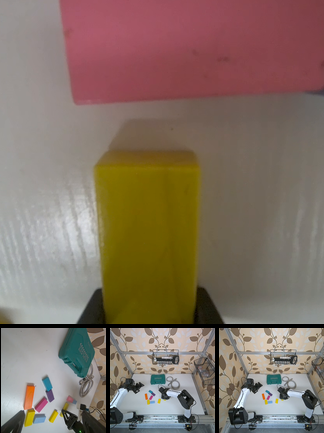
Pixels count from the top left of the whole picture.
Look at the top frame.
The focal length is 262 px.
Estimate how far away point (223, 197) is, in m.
0.087
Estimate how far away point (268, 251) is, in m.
0.091
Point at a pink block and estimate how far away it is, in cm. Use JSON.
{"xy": [199, 21], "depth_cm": 6.0}
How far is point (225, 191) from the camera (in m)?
0.087
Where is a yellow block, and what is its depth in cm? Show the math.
Pixel: (148, 220)
Edges: (101, 272), (196, 272)
Apparent span = 196 - 101 = 95 px
Physical span ≈ 2.8 cm
Depth = focal length * physical span / apparent span = 262 * 2.8 / 95 = 7.7 cm
